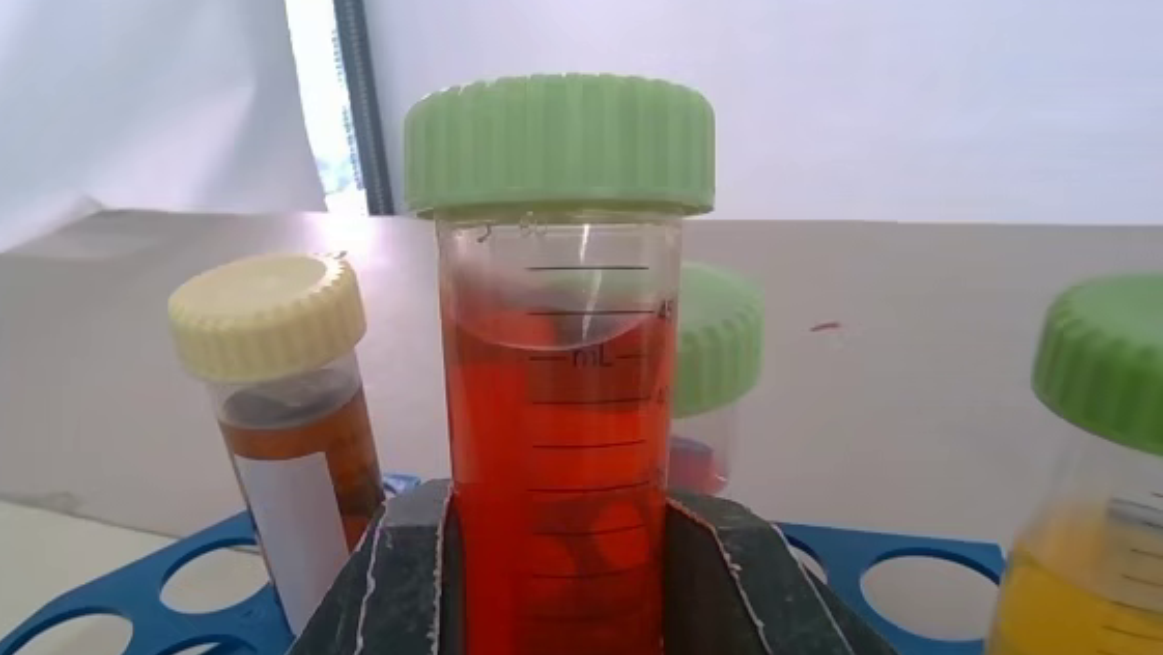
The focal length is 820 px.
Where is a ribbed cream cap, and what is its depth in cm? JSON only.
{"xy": [258, 320], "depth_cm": 13.3}
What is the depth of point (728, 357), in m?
0.12
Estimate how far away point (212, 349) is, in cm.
13.4
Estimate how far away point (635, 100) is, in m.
0.07
